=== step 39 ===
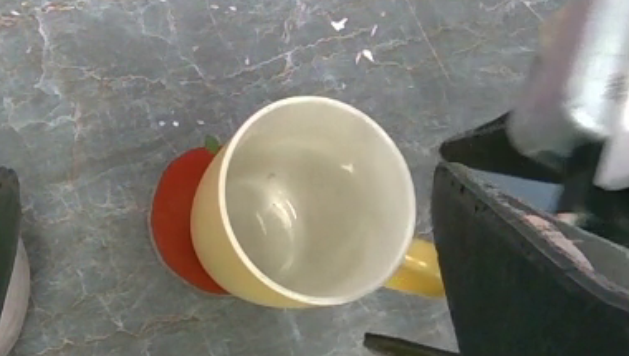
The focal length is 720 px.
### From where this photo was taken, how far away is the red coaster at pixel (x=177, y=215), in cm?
Around 36.1 cm.

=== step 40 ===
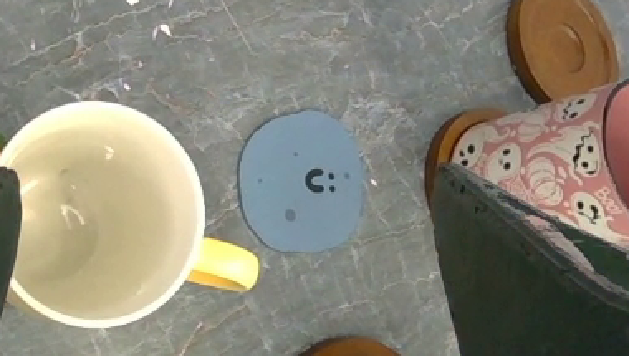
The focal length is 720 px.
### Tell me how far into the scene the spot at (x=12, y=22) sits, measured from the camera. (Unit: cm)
Around 34.4 cm.

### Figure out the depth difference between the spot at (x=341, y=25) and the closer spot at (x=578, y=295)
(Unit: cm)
Around 36.6 cm.

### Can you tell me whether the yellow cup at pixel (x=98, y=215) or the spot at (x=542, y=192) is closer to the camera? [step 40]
The yellow cup at pixel (x=98, y=215).

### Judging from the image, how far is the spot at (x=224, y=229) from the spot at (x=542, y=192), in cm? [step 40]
Around 17.4 cm.

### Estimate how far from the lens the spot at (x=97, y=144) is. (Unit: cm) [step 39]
Around 35.5 cm.

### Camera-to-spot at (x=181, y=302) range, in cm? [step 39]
Around 35.6 cm.

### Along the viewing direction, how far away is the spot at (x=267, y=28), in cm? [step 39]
Around 40.4 cm.

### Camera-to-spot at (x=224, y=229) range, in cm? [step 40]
Around 39.4 cm.

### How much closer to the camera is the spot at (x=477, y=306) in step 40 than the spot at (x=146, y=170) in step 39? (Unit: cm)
23.4 cm.

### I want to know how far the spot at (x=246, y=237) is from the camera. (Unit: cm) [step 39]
Around 37.0 cm.

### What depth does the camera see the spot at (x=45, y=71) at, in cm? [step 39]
Around 35.2 cm.

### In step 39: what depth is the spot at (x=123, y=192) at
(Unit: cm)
Around 35.5 cm.

